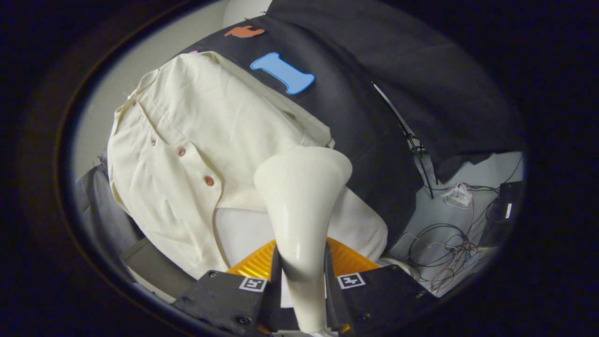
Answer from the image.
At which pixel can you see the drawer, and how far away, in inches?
not in this picture
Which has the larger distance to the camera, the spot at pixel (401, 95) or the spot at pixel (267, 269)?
the spot at pixel (401, 95)
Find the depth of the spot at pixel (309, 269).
4 inches
